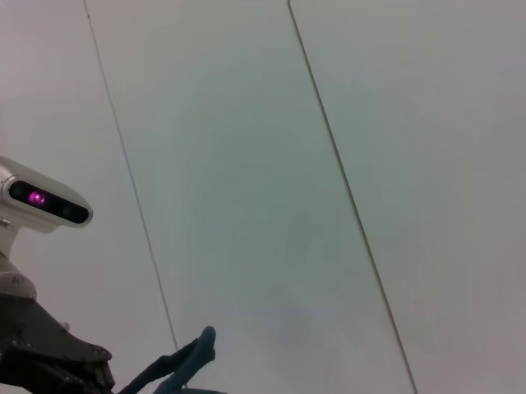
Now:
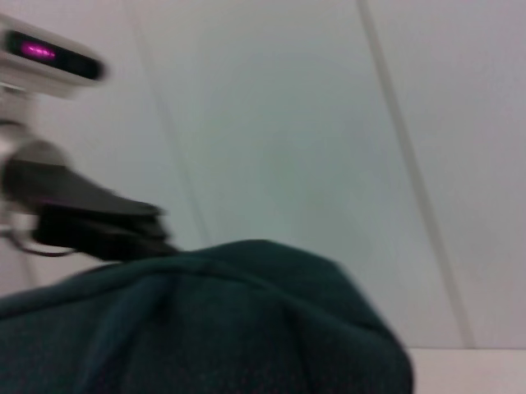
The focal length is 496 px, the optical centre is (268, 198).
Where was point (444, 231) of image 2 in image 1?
[410, 351]
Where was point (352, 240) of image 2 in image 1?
[323, 359]
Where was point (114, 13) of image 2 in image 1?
[96, 136]
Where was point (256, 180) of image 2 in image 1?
[228, 296]
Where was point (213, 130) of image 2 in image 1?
[187, 246]
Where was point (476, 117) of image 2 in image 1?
[430, 244]
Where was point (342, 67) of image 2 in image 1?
[307, 194]
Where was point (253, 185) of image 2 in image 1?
[226, 301]
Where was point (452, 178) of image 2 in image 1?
[414, 300]
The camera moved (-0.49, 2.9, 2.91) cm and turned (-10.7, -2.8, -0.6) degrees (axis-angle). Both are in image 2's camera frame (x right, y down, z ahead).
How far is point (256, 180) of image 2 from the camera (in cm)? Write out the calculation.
Match in image 1: (228, 296)
Lens distortion: small
Without the rotation = (228, 296) rotated by (10.7, 2.8, 0.6) degrees = (252, 202)
Shift in y = 202 - 180 = 22 px
Pixels from centre = 202 - 198 = 4 px
Depth = (focal length × move down - pixels from centre × move ahead) / shift = (496 × 2.9 - 4 × 2.91) / 22 = (1438.4 - 11.64) / 22 = 1426.76 / 22 = 64.9 cm
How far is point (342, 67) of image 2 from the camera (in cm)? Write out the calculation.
Match in image 1: (307, 194)
Lens distortion: small
Without the rotation = (307, 194) rotated by (10.7, 2.8, 0.6) degrees = (333, 100)
Shift in y = 100 - 67 = 33 px
Pixels from centre = 100 - 198 = -98 px
Depth = (focal length × move down - pixels from centre × move ahead) / shift = (496 × 2.9 - (-98) × 2.91) / 33 = (1438.4 - (-285.18)) / 33 = 1723.58 / 33 = 52.2 cm
